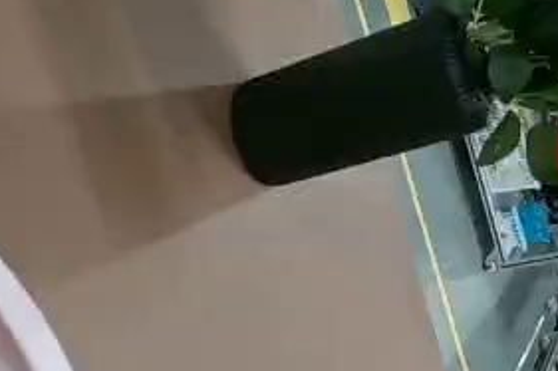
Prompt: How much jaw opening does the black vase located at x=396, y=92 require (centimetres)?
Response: Looks like 9.0 cm.

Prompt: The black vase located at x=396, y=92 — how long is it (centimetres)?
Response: 19.3 cm end to end.

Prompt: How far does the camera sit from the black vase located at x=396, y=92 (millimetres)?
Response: It's roughly 558 mm from the lens.

